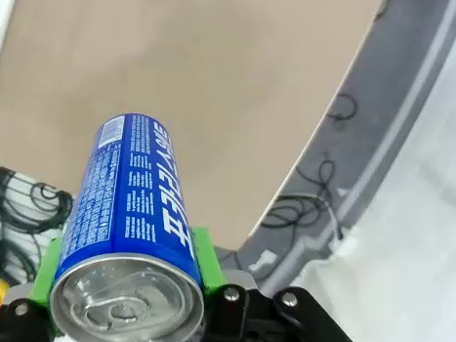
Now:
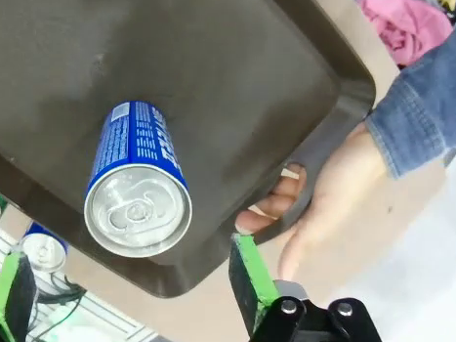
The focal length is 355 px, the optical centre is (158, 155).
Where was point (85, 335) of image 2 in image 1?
hidden
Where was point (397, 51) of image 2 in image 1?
out of view
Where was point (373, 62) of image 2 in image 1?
out of view
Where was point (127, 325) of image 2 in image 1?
hidden
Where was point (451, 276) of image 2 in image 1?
out of view
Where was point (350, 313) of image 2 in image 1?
on the gripper
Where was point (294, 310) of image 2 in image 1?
on the gripper
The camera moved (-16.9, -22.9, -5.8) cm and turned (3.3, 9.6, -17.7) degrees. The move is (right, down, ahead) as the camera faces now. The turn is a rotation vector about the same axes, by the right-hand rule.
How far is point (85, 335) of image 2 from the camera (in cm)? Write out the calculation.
Match in image 1: hidden, so can't triangulate
Depth by eye: about 74.6 cm
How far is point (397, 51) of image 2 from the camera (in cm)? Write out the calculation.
Match in image 1: out of view, so can't triangulate
Depth by eye: about 114.9 cm
